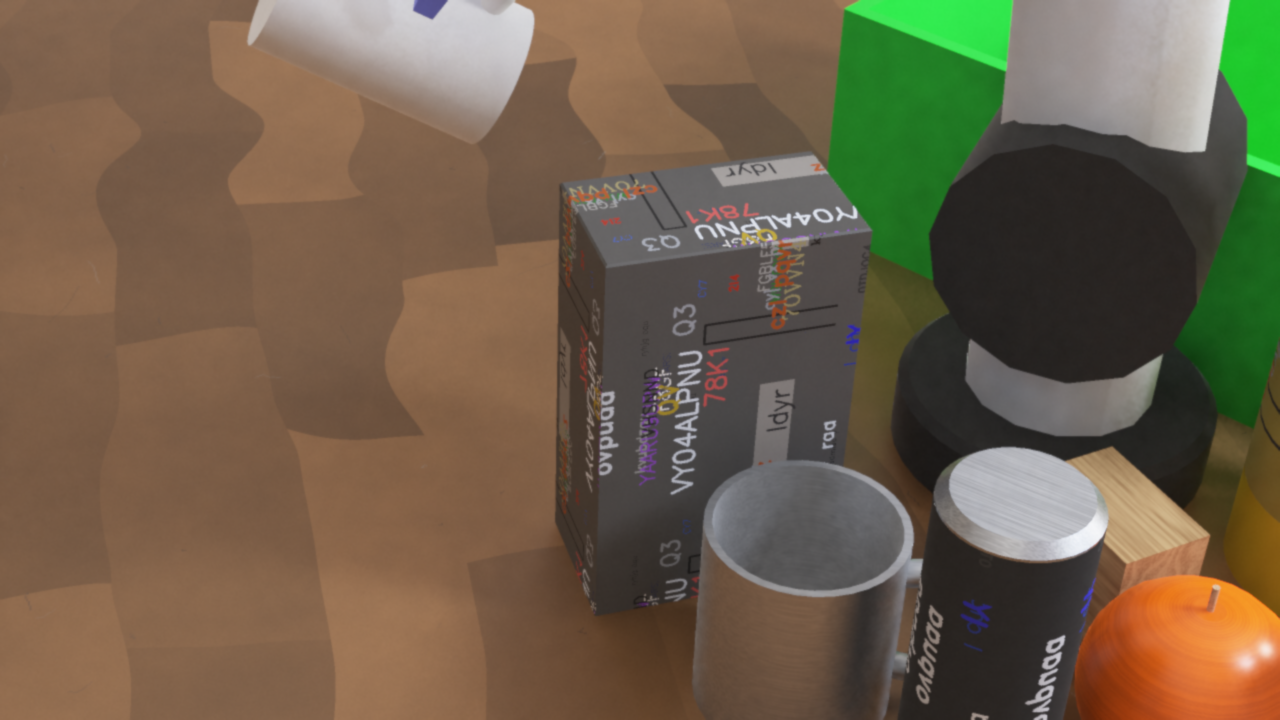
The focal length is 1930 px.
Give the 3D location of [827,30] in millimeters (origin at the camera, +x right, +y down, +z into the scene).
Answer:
(112, -197, 1152)

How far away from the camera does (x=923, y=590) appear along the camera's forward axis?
0.606 metres

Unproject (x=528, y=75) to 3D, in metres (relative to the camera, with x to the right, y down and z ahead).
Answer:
(-0.063, -0.161, 1.091)

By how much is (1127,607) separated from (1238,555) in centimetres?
12.6

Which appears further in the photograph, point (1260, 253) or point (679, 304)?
point (1260, 253)

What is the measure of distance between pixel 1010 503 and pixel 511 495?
263 millimetres

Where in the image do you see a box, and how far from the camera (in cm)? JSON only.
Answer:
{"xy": [695, 354], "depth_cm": 67.2}

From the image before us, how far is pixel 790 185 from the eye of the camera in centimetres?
68.6

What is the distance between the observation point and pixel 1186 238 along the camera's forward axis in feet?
2.257

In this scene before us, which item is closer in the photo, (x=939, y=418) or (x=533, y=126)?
(x=939, y=418)

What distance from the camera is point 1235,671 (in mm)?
627

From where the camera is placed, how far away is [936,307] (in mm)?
912

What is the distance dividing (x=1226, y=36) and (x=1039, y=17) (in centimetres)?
33.6

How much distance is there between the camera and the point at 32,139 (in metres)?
1.012

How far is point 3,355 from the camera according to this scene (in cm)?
85.4

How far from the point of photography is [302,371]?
85.2 cm

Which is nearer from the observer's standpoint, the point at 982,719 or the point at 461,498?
the point at 982,719

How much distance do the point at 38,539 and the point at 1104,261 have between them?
1.387ft
